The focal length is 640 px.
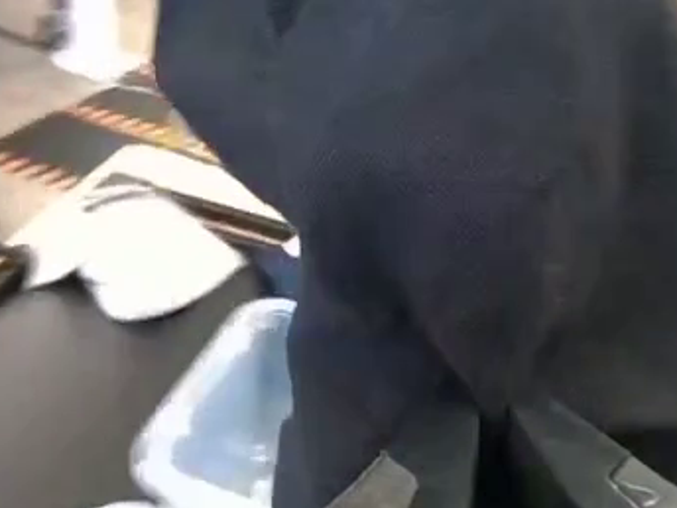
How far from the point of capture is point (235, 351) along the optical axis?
46.2 centimetres

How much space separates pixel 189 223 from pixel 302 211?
0.689m

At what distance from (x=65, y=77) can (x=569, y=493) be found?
3.363 metres

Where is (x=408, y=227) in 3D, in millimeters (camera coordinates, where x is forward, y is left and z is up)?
(101, -11, 4)

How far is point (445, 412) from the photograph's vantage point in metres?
0.086

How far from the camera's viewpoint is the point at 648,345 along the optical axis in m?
0.111

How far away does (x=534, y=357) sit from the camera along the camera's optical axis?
0.329ft

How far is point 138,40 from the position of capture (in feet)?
11.737

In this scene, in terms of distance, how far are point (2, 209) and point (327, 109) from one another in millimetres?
2343

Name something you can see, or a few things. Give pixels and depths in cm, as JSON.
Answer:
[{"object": "black towel", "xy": [471, 373], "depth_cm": 9.9}]

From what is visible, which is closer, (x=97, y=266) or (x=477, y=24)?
(x=477, y=24)

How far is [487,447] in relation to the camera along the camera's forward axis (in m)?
0.087

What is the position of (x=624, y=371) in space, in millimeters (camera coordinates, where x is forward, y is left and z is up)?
(111, -53, -22)

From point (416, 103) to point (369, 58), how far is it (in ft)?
0.036

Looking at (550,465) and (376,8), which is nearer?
(550,465)

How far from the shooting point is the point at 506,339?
0.097 meters

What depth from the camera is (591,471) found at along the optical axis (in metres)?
0.066

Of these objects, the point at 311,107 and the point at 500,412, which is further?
the point at 311,107
